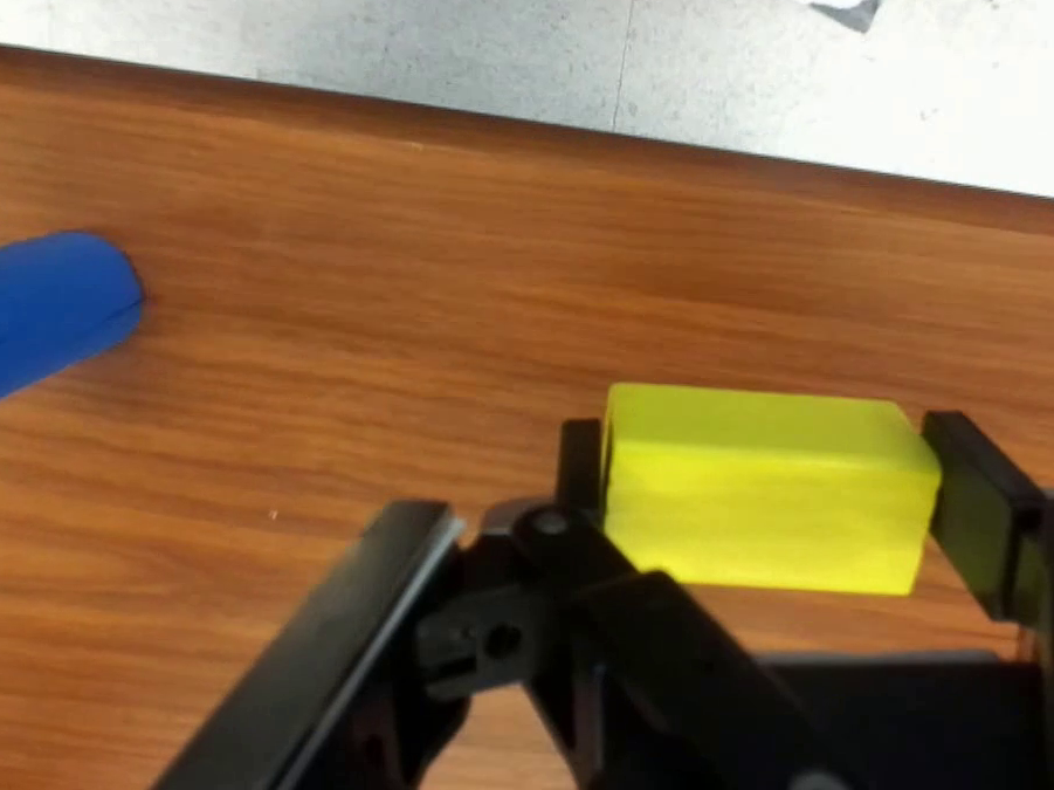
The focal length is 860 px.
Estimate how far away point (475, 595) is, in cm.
11.3
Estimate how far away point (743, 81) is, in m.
0.925
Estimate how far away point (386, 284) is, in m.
0.217
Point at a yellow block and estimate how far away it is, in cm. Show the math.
Location: (769, 487)
Opposite edges: (763, 586), (776, 395)
Apparent size = √((776 − 763)² + (586 − 395)²) = 191 px
True size ≈ 3.7 cm
Distance = focal length × true size ÷ apparent size = 860 × 3.7 ÷ 191 = 16.7 cm
